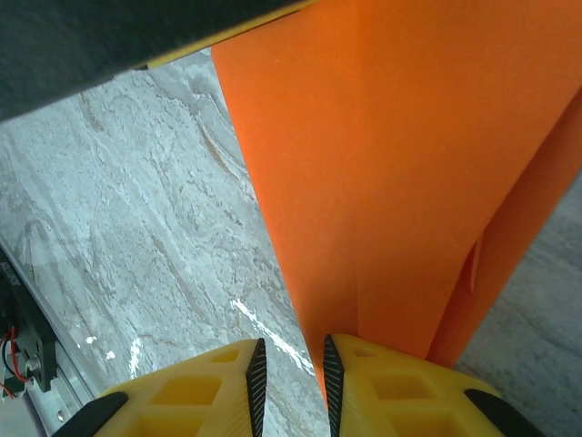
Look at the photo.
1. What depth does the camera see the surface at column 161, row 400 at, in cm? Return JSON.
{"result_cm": 6}
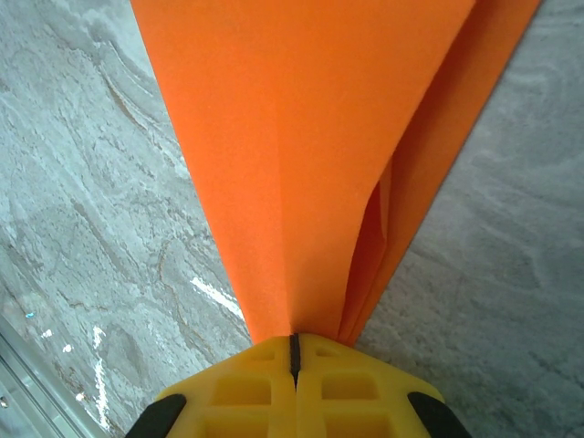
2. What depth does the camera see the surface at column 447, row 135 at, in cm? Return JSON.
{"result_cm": 6}
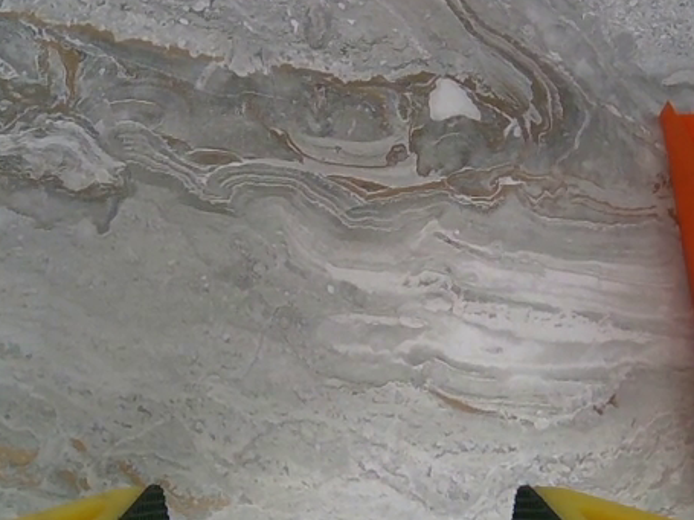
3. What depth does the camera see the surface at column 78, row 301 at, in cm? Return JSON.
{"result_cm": 17}
